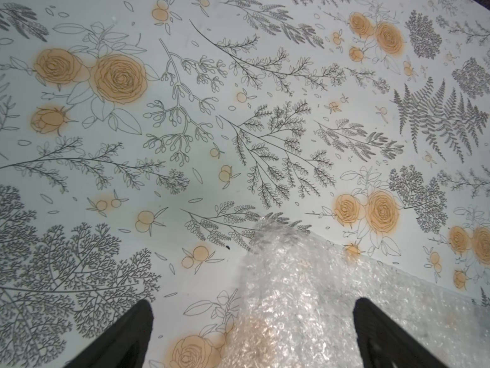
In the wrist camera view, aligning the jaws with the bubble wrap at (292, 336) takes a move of 1 inch right and 4 inches down.
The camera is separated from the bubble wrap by 7 inches.
